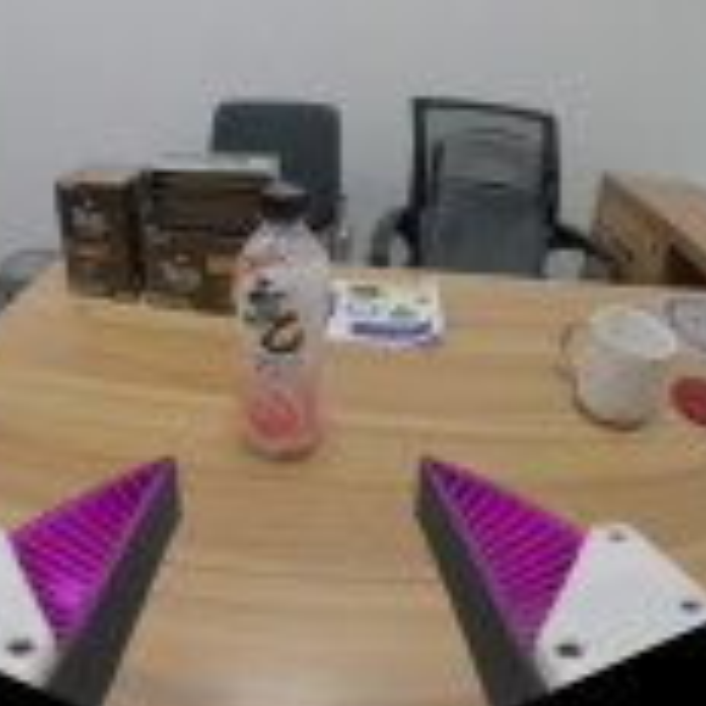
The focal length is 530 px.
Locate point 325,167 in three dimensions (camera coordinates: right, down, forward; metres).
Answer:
(-0.072, -0.517, 1.429)

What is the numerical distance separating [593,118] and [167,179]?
1.665m

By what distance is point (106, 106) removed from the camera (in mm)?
1560

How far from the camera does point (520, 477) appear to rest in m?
0.416

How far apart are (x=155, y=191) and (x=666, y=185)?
1.471 m

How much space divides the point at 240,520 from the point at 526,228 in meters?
1.092

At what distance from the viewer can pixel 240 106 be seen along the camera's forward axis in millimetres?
1373

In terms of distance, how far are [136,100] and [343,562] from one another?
5.666 feet

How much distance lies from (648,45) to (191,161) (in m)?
1.795

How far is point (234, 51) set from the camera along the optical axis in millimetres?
1487

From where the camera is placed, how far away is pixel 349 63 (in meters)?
1.527

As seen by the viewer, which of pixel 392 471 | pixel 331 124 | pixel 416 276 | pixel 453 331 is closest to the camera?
pixel 392 471

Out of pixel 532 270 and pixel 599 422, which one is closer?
pixel 599 422

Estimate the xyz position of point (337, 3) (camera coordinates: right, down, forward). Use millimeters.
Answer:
(-26, -1086, 1411)

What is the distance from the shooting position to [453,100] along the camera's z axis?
1304 mm

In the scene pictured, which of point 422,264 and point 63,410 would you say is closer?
point 63,410

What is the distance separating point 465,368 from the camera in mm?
541

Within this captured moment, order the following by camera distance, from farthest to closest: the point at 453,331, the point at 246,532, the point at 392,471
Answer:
the point at 453,331, the point at 392,471, the point at 246,532

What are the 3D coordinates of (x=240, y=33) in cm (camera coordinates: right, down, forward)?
(-34.7, -101.1, 145.2)

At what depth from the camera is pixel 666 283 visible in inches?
43.06

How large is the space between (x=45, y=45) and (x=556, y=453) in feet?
6.418

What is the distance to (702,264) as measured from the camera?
0.914 metres
